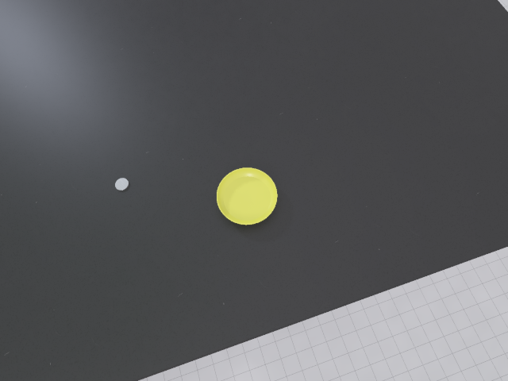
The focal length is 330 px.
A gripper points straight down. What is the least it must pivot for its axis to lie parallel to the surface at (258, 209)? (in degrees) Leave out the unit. 90
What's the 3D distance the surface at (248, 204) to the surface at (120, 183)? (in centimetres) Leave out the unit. 18.2
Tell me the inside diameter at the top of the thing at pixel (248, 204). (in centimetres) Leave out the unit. 7.8
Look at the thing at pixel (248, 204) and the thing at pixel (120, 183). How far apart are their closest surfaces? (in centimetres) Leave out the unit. 12.7
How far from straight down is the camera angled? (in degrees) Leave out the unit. 22
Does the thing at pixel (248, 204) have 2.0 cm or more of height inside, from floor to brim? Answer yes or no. no
